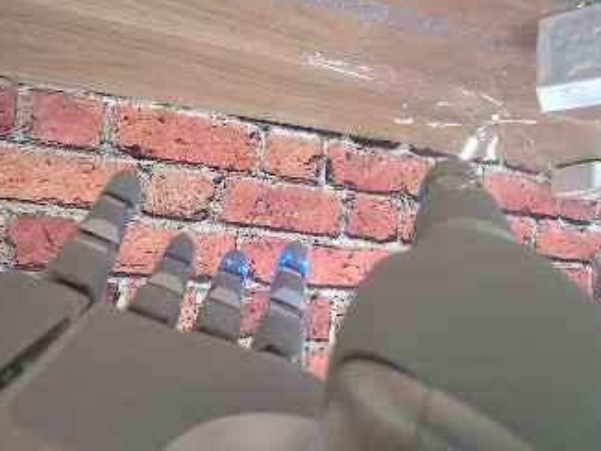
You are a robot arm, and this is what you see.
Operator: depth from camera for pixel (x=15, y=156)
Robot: 44.5 centimeters
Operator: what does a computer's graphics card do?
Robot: it handles the work of drawing images and video for the screen.
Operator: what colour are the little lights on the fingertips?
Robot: bright blue
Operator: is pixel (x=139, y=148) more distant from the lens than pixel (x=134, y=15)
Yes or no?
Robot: yes
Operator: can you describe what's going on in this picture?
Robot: a grey robotic hand is stretched out over a surface with a red brick pattern, next to a strip of wood-look surface. there's a shiny, see-through plastic-looking layer near the top, and a couple of whitish blocks sit at the right edge.
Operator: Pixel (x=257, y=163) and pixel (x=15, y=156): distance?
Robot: 30.0 centimeters
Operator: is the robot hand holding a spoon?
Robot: no, there's no spoon in its fingers.
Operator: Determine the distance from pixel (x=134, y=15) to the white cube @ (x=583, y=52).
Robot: 34.2 centimeters
